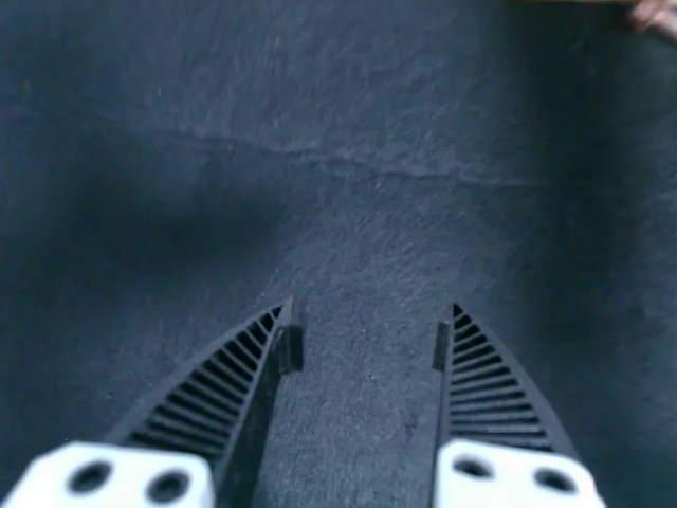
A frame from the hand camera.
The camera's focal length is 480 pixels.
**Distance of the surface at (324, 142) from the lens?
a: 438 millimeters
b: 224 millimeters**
b: 224 millimeters

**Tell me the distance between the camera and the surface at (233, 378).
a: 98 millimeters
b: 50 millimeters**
a: 98 millimeters

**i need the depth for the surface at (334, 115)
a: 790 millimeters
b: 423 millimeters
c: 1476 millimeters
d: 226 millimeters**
d: 226 millimeters

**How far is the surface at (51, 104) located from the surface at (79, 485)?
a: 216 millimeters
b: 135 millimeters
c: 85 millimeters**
a: 216 millimeters

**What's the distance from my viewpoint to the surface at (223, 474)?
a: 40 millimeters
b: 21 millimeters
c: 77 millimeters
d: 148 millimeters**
c: 77 millimeters

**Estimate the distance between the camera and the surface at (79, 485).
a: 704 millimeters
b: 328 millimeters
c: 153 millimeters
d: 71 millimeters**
d: 71 millimeters

